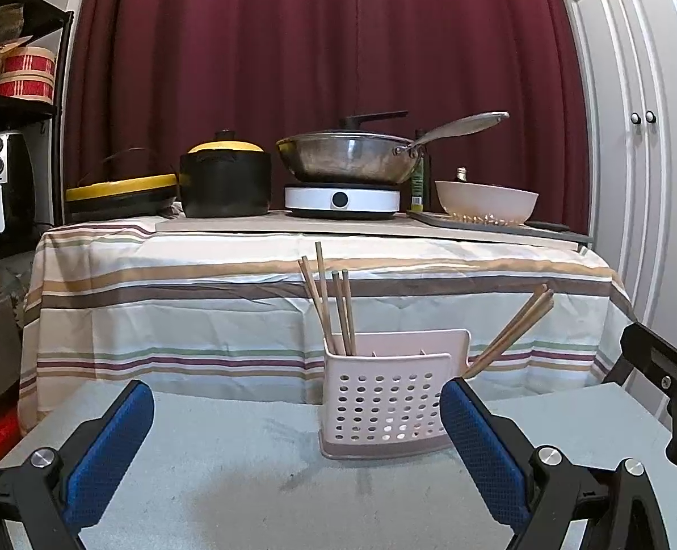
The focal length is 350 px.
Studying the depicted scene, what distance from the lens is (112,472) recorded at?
6.9 centimetres

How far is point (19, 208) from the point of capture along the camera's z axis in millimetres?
626

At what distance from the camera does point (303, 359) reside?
58.9cm

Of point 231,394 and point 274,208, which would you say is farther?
point 274,208

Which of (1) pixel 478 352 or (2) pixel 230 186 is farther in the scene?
(2) pixel 230 186

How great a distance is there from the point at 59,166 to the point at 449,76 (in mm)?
1258

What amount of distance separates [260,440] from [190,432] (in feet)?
0.321

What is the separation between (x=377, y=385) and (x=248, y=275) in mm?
292

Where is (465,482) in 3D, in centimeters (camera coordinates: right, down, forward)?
(15.8, 24.1, 34.3)

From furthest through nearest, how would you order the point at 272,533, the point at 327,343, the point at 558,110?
the point at 558,110, the point at 327,343, the point at 272,533

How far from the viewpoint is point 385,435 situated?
0.389 m

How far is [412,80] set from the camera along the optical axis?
96.2 cm

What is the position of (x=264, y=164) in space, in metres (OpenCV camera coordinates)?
(-0.163, -0.251, 0.754)

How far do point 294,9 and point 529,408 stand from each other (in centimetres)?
122.0

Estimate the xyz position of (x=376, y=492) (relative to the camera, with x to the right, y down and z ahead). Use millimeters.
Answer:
(49, 240, 334)

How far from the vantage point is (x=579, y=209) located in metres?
0.918

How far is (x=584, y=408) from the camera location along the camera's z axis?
0.460 metres

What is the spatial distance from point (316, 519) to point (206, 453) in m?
0.165

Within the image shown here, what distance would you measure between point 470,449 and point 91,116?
1.277 metres

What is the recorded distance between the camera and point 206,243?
0.585 m

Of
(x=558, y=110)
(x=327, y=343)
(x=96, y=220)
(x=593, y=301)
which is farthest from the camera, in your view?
(x=558, y=110)

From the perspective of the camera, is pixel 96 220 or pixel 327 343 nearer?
pixel 327 343

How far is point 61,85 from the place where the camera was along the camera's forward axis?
2.298 feet
